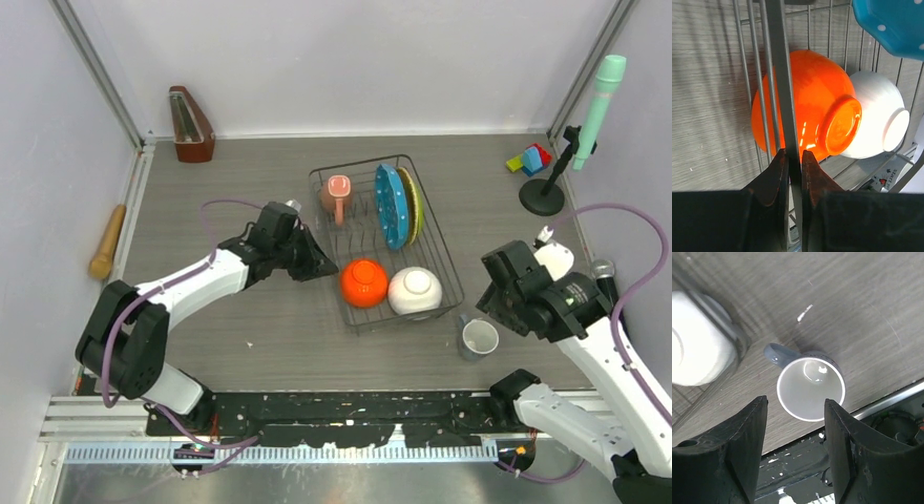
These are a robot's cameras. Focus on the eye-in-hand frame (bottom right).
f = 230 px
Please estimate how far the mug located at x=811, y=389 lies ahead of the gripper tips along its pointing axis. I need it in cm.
9.1 centimeters along the approach axis.
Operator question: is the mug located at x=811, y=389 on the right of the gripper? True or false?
True.
